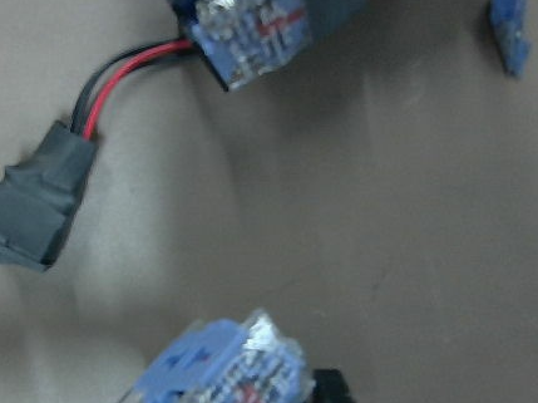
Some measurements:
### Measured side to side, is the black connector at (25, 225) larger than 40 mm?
no

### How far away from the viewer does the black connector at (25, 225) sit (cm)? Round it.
roughly 14 cm

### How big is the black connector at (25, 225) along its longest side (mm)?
roughly 37 mm

